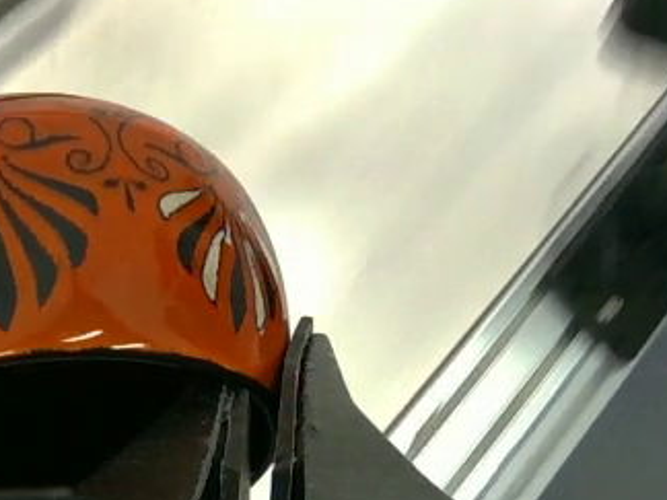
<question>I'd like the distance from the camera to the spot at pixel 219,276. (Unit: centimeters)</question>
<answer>Roughly 11.9 cm.</answer>
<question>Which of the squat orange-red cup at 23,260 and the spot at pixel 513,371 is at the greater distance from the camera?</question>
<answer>The spot at pixel 513,371.</answer>
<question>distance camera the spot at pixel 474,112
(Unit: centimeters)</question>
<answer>Roughly 42.1 cm.</answer>
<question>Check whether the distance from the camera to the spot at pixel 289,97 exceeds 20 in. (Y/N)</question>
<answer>N.</answer>
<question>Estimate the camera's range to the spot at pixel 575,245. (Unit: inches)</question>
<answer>Roughly 17.2 in.</answer>
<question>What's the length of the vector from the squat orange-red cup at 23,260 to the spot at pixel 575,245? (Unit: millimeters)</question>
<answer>Roughly 375 mm.</answer>
